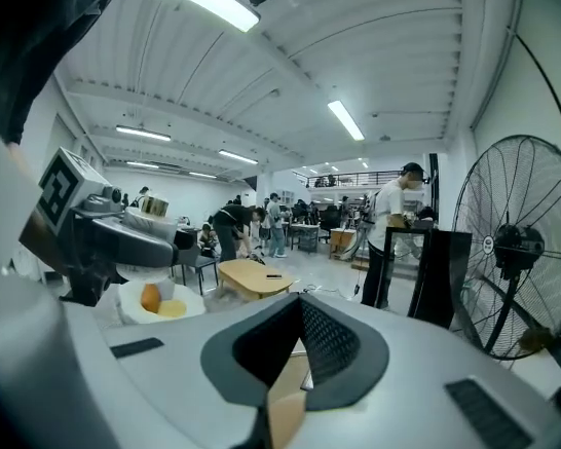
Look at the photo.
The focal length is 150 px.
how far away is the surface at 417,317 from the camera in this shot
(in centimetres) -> 96cm
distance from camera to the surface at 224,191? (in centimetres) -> 626cm
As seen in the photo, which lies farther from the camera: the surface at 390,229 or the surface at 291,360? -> The surface at 390,229
